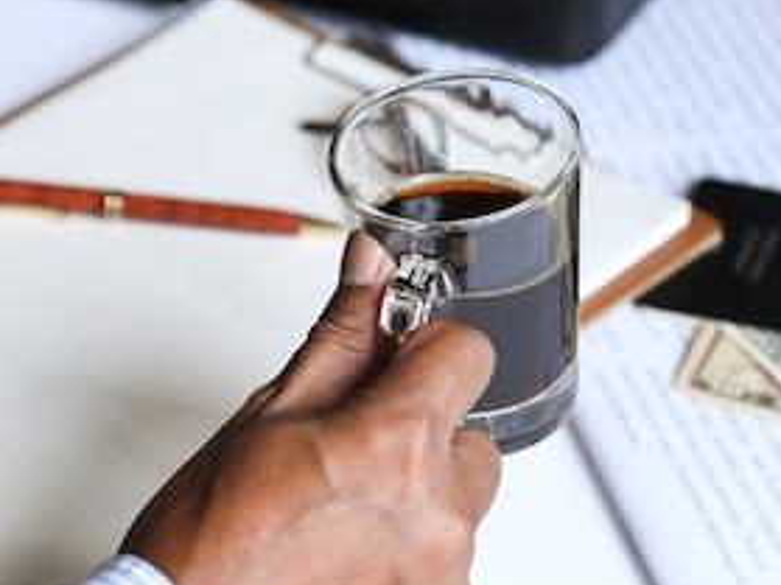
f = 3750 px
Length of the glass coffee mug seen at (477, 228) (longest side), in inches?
4.7 inches
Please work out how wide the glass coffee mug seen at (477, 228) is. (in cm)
6.1 centimetres
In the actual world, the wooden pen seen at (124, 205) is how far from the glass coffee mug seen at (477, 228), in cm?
18.1 centimetres
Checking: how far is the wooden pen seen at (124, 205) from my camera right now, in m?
1.271 metres
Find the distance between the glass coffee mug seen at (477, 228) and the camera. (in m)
1.134 metres
